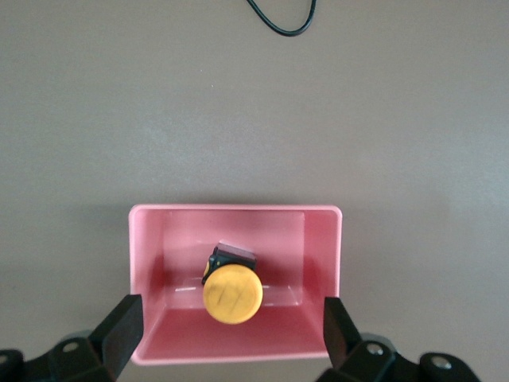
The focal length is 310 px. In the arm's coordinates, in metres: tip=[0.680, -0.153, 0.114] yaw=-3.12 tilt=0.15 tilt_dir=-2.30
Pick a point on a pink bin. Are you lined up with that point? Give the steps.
Pink bin: at (294, 240)
Going straight down, the gripper lands at: (234, 285)
Error right in the image: about 0.058 m
Error up in the image: about 0.014 m
Image right, in the arm's axes = (cos(yaw), sin(yaw)) = (cos(-3.12), sin(-3.12)) = (-1.000, -0.022)
Image up, in the arm's axes = (-sin(yaw), cos(yaw)) = (0.022, -1.000)
Move = error right * image right + error up * image up = 0.058 * (-1.000, -0.022) + 0.014 * (0.022, -1.000) = (-0.058, -0.015) m
Goal = tip + move = (0.680, -0.153) + (-0.058, -0.015) = (0.622, -0.168) m
Length of the move = sqrt((-0.058)^2 + (-0.015)^2) = 0.060 m
Lined up (within 0.02 m)? 0.060 >= 0.02, so no
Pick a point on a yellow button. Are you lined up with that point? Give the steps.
Yellow button: at (232, 290)
Going straight down, the gripper lands at: (234, 285)
Error right in the image: about -0.001 m
Error up in the image: about -0.003 m
Image right, in the arm's axes = (cos(yaw), sin(yaw)) = (cos(-3.12), sin(-3.12)) = (-1.000, -0.022)
Image up, in the arm's axes = (-sin(yaw), cos(yaw)) = (0.022, -1.000)
Move = error right * image right + error up * image up = -0.001 * (-1.000, -0.022) + (-0.003) * (0.022, -1.000) = (0.001, 0.003) m
Goal = tip + move = (0.680, -0.153) + (0.001, 0.003) = (0.681, -0.150) m
Length of the move = sqrt(0.001^2 + 0.003^2) = 0.003 m
Lined up (within 0.02 m)? 0.003 < 0.02, so yes
